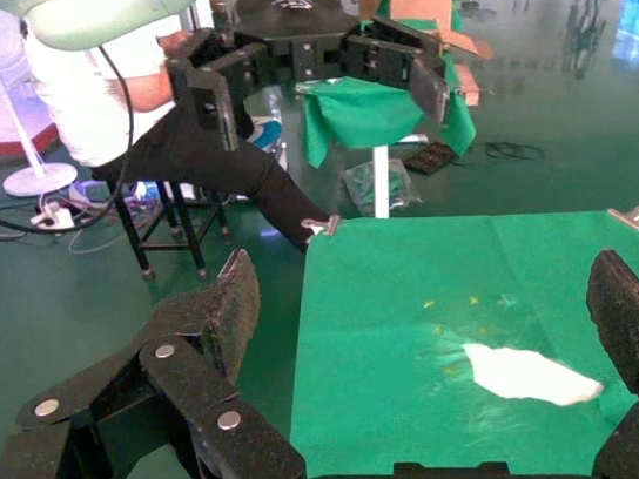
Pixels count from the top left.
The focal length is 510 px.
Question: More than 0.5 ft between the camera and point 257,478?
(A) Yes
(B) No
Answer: B

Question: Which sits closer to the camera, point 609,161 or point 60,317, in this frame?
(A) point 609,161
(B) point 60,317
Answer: B

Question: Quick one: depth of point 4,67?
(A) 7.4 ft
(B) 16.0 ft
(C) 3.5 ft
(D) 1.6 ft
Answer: A

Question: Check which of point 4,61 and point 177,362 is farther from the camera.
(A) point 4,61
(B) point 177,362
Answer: A

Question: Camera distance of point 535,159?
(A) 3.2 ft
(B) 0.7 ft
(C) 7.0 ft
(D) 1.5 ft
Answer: C

